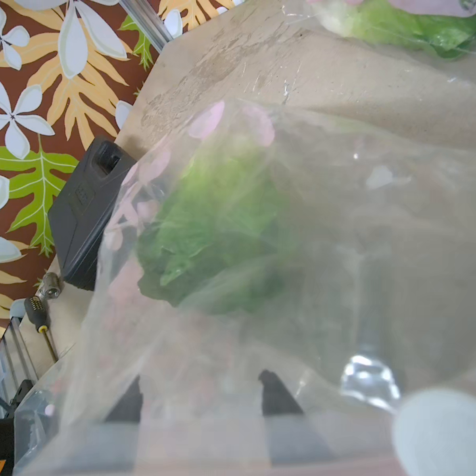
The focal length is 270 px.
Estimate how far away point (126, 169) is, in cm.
37.4
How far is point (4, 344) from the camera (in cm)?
57.4
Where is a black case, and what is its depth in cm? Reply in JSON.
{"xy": [80, 210], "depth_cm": 41.8}
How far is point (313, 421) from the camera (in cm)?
17.4
